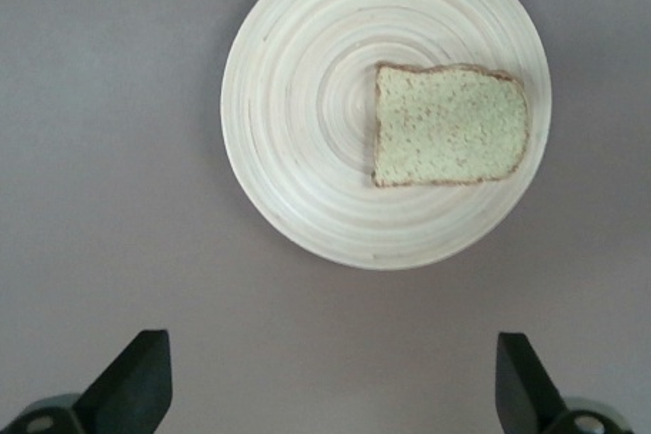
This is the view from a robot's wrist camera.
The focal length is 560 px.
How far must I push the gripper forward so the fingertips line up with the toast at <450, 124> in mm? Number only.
361
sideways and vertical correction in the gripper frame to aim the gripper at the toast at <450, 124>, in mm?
86 to the right, then 60 up
